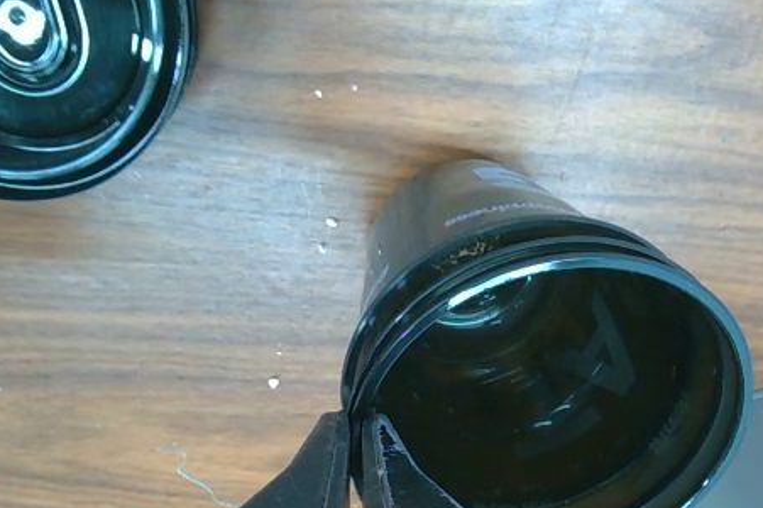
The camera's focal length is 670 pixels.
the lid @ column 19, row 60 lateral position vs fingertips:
9.1 centimeters to the left
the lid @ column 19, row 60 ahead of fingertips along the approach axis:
8.9 centimeters
